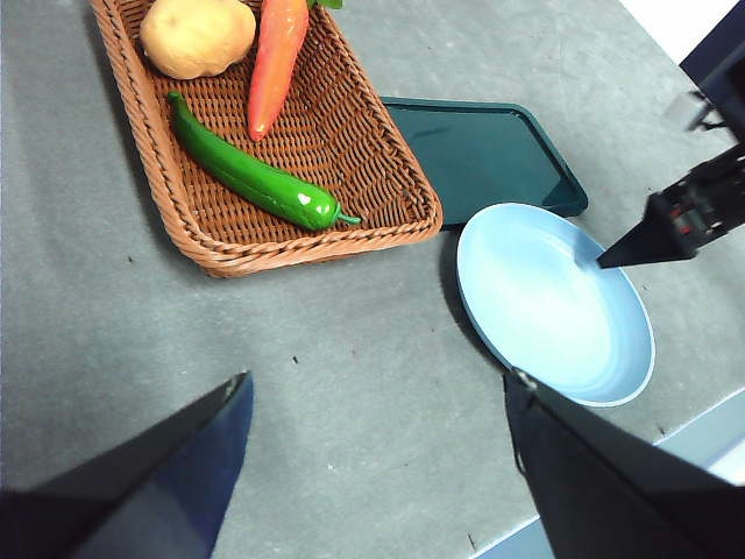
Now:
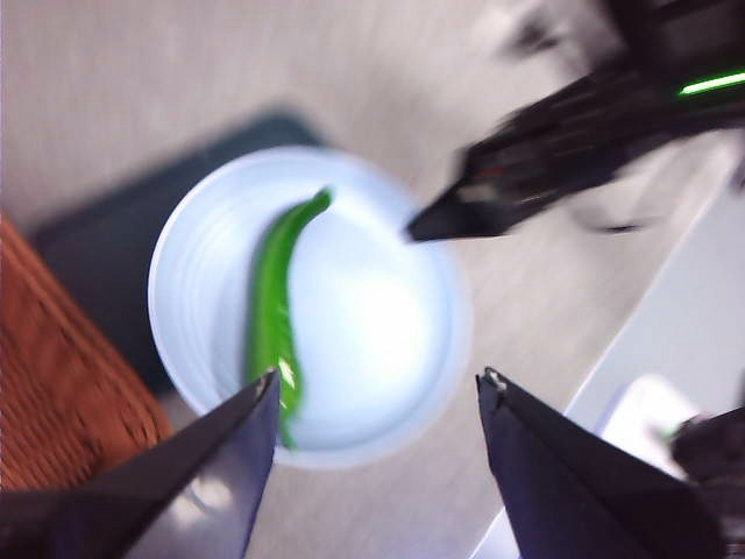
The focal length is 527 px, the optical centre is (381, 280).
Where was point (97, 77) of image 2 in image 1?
[402, 33]
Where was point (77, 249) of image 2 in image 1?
hidden
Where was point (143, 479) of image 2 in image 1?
on the gripper
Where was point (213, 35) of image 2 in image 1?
[481, 43]
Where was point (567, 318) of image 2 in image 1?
[720, 340]
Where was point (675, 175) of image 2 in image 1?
out of view
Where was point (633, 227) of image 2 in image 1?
out of view
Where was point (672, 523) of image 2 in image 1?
on the gripper
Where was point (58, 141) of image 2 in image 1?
[371, 55]
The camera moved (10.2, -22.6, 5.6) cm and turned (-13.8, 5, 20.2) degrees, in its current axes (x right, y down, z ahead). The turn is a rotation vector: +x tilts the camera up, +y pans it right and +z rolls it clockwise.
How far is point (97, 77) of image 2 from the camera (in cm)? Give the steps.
Same point in image 1: (402, 33)
Lens distortion: small
Corrected for the turn = (402, 33) rotated by (13.8, -5, -20.2) degrees = (230, -127)
Parallax in y = -127 − 77 = -204 px
Pixels from centre = -127 − 280 = -407 px
Depth = (focal length × move down − pixels from centre × move ahead) / parallax = (527 × (-22.6) − (-407) × 5.6) / (-204) = (-11910.2 − (-2279.2)) / (-204) = -9631 / (-204) = 47.2 cm
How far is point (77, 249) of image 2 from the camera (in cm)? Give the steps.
Same point in image 1: hidden, so can't triangulate
Depth by eye ≈ 38.8 cm
